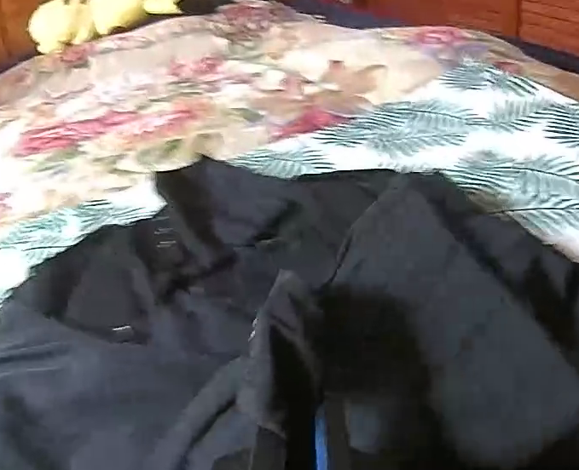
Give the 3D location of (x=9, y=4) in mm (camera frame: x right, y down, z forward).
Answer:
(-924, -781, 1441)

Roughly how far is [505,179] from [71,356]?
0.43 m

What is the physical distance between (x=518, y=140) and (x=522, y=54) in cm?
28.8

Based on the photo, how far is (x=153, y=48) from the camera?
1.32 m

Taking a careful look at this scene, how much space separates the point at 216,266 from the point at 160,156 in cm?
32.0

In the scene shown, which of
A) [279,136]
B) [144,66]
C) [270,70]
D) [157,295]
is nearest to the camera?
[157,295]

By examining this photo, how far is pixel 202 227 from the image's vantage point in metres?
0.46

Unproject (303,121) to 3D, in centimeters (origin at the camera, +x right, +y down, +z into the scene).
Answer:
(1.8, -15.9, 71.9)

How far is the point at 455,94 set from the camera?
2.188 ft

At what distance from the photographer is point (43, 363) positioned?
321 millimetres

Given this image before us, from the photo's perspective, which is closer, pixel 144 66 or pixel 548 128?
pixel 548 128

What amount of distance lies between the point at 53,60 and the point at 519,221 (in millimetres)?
1348

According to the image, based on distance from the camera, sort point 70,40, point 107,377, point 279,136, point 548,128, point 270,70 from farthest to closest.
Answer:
point 70,40
point 270,70
point 279,136
point 548,128
point 107,377

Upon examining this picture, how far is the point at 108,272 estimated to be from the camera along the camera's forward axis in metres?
0.42

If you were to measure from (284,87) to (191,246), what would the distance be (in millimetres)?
507

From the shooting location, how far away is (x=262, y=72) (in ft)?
3.23

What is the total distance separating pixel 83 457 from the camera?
0.26 m

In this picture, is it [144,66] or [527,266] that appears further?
[144,66]

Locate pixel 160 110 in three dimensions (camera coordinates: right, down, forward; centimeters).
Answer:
(-22.9, -22.4, 89.8)

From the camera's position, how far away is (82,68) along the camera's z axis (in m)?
1.28

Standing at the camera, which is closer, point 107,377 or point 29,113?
point 107,377

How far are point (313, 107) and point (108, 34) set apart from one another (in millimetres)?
968

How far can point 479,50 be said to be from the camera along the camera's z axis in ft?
2.51
